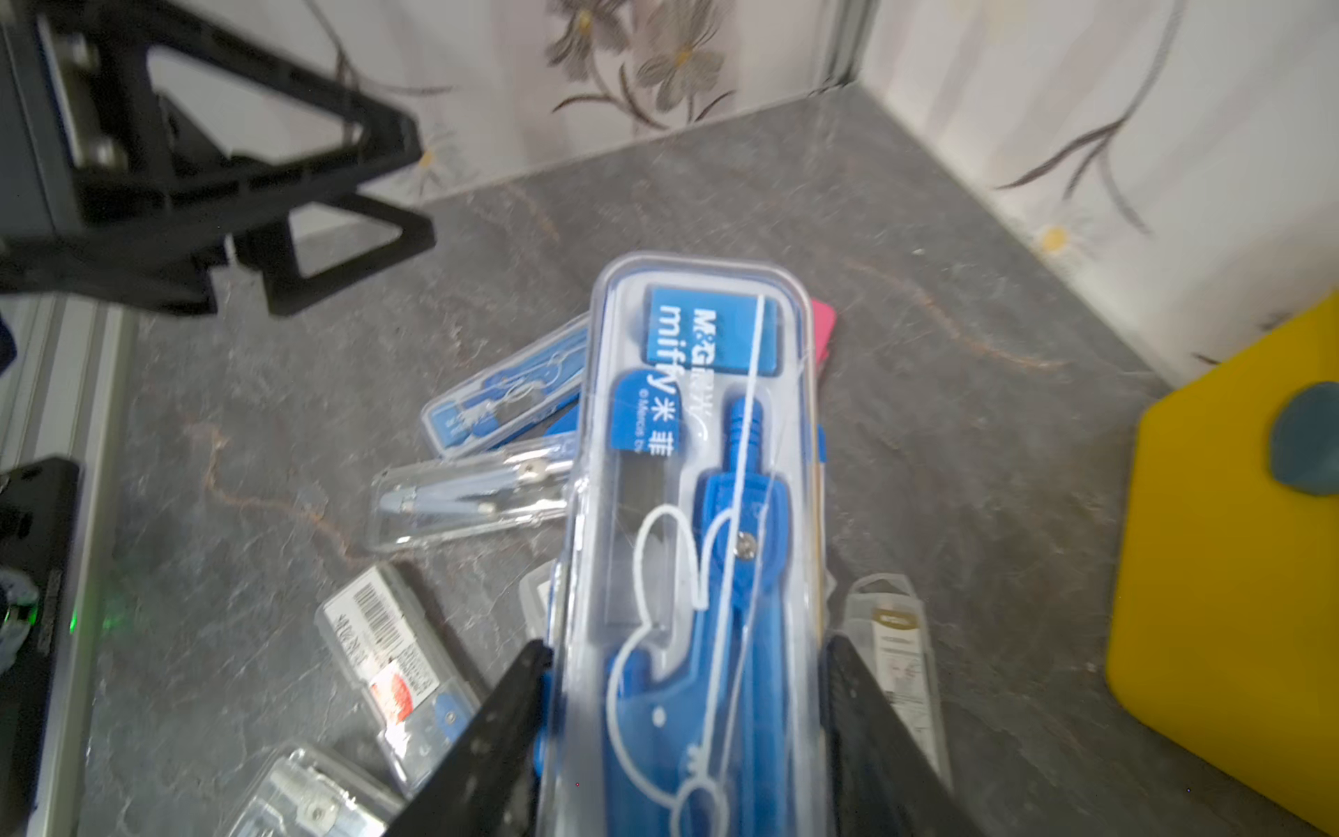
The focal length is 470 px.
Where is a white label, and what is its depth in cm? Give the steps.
Pixel: (374, 635)
Edges: (347, 587), (416, 706)
Apparent size = sqrt((416 - 347)^2 + (706 - 587)^2) = 138 px
Actual size: about 7.5 cm
Distance = focal length * actual size / apparent size = 470 * 7.5 / 138 = 25.5 cm
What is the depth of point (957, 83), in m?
0.47
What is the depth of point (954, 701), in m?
0.26
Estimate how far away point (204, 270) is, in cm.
14.7
